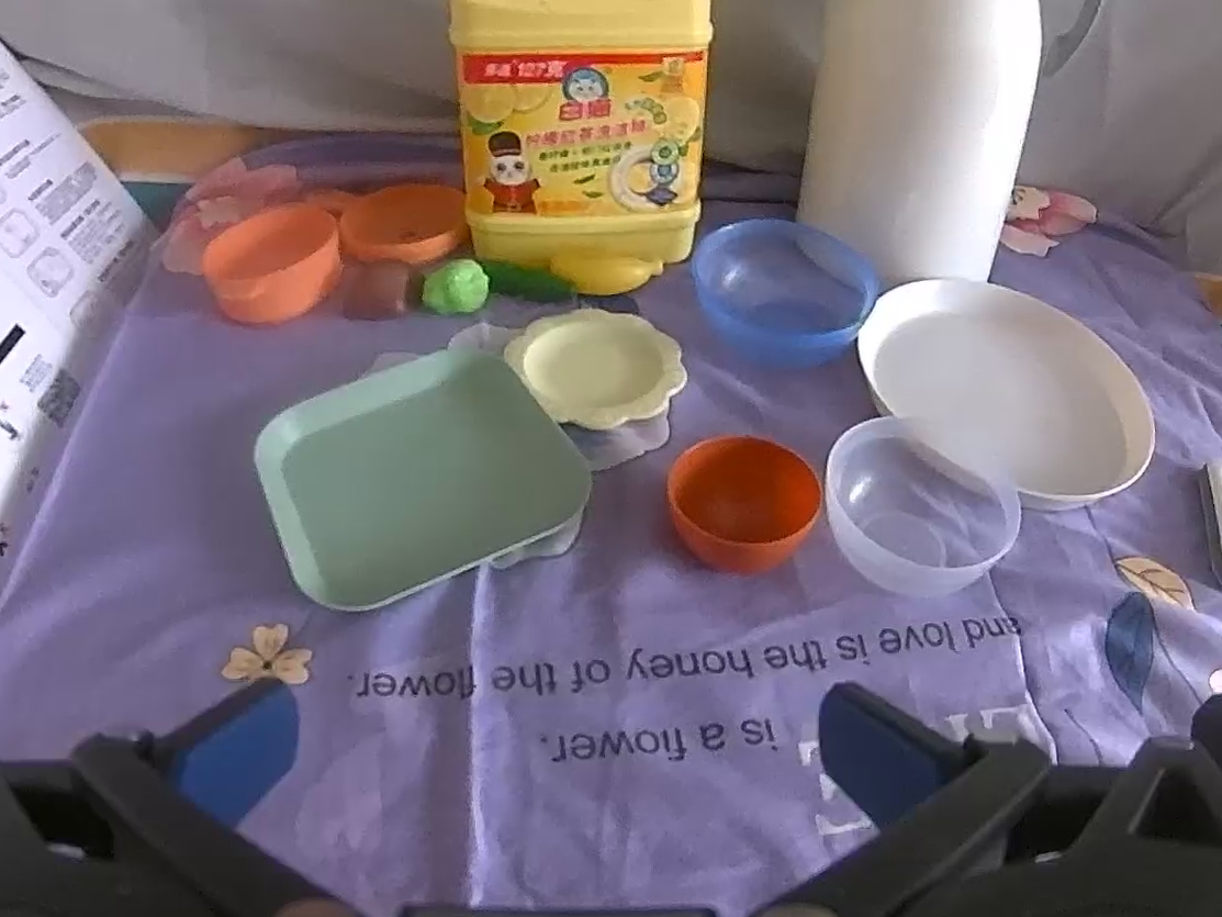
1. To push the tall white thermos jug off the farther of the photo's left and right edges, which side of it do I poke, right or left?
Right.
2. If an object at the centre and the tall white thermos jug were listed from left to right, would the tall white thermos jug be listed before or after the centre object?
After.
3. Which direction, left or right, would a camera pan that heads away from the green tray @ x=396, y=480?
Right.
